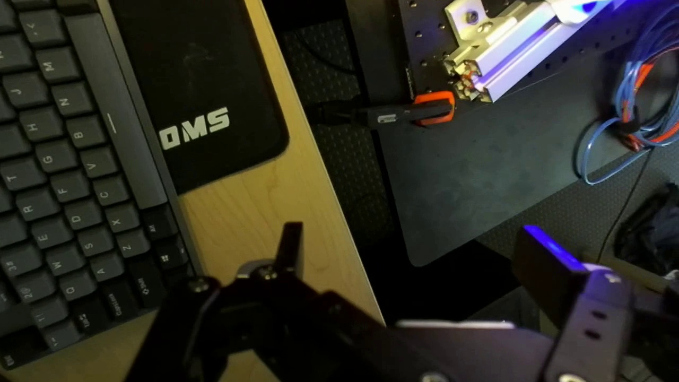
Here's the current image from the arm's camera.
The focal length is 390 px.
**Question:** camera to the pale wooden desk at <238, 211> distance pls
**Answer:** I'd say 307 mm.

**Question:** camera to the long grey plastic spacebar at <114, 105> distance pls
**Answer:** I'd say 229 mm.

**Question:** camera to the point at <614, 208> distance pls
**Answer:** I'd say 1951 mm.

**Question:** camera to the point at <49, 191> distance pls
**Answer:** I'd say 226 mm.

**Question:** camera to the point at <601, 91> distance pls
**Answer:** I'd say 492 mm.

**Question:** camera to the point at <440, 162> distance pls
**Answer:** I'd say 414 mm.

